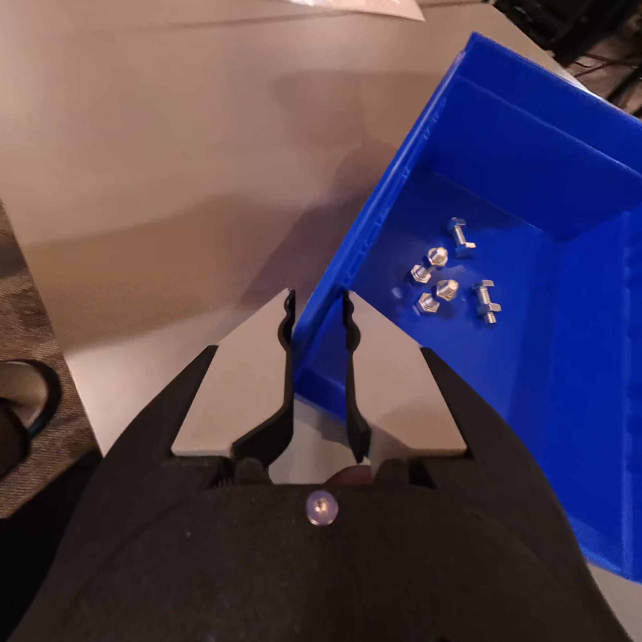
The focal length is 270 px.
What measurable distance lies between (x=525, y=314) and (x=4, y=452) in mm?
480

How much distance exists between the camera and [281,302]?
118 mm

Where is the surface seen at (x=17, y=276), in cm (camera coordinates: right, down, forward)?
(-98.1, -14.5, 88.6)

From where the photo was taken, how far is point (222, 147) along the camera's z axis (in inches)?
9.99

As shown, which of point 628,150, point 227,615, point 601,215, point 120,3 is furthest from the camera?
point 120,3

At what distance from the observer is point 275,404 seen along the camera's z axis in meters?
0.07

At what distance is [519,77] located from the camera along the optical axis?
21.3 centimetres

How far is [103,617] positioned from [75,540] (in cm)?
1.7

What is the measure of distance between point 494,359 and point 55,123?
1.364ft

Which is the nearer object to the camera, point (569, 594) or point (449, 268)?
point (569, 594)

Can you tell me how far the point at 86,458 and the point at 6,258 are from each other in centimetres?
99.7

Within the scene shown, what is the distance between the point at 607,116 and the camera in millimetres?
209

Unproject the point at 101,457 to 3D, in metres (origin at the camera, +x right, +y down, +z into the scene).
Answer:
(-0.268, 0.166, 0.336)

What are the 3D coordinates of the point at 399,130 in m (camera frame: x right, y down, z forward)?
(0.090, -0.218, 0.313)

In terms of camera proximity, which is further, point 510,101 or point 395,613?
point 510,101

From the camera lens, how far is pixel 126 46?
0.28 m

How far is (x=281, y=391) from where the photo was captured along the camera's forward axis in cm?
7.7

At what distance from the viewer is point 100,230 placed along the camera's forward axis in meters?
0.20

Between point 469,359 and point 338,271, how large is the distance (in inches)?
6.35

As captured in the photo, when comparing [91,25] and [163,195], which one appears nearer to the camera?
[163,195]

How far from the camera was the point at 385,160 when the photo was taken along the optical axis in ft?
0.95

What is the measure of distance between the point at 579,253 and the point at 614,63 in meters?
3.08

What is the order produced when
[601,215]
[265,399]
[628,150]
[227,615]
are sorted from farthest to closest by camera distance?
[601,215] > [628,150] > [265,399] > [227,615]
